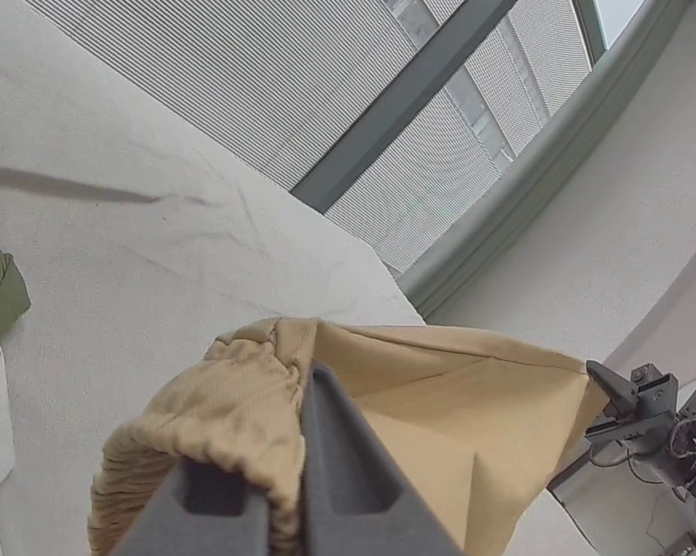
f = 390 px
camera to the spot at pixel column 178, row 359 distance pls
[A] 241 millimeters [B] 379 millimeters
[B]
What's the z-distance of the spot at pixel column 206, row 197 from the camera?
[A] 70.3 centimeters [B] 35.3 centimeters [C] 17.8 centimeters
[A]
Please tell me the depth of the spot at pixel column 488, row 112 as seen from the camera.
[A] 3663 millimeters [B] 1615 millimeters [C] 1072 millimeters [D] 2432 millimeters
[B]
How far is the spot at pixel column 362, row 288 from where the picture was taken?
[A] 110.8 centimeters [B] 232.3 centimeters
[A]
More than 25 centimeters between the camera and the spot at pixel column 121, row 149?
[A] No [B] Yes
[B]
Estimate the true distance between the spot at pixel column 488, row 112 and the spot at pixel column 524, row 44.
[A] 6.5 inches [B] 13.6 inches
[B]
